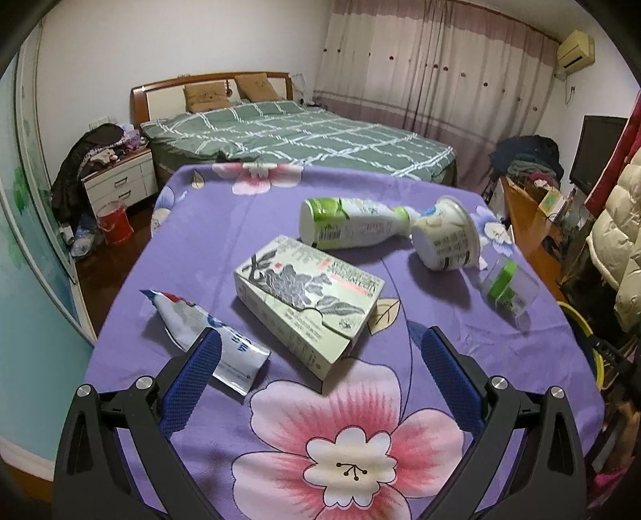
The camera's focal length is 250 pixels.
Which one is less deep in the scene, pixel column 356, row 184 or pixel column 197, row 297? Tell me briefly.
It's pixel column 197, row 297.
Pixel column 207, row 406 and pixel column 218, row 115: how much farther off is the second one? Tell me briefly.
Around 57.4 inches deeper.
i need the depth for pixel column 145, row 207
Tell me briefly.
Somewhere near 63.0 inches.
